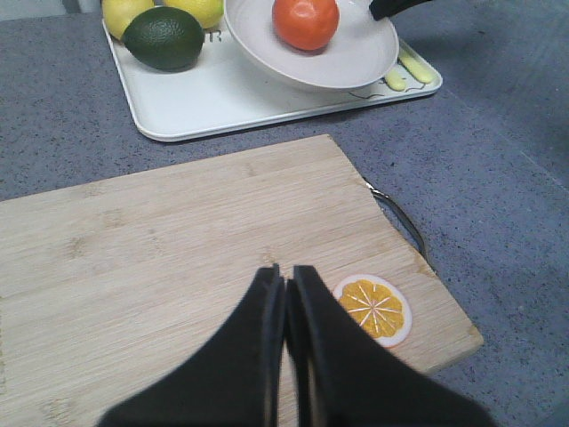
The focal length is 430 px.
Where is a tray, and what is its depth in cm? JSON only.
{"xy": [222, 95], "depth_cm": 49.1}
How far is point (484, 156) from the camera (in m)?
0.480
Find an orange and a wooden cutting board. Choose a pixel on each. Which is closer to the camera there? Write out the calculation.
Orange: at (305, 22), depth ≈ 46.6 cm
Wooden cutting board: at (125, 269), depth ≈ 31.5 cm
Depths: 31.5 < 46.6
Closer: wooden cutting board
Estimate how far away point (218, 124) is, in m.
0.455
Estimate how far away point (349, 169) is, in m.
0.416
